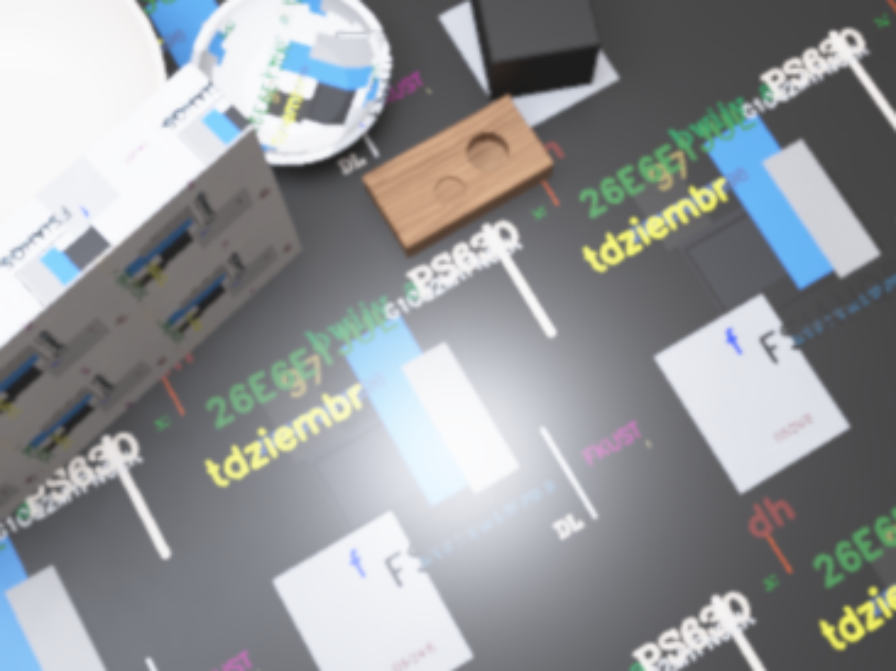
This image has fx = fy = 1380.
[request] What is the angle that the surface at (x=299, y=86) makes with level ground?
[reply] about 0°
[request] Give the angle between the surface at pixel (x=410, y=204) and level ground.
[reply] about 0°
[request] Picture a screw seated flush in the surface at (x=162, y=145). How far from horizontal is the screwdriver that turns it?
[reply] about 90°
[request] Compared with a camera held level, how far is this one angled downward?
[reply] about 76°
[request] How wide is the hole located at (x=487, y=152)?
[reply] about 2 centimeters
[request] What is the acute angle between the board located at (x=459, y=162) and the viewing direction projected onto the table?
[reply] about 62°
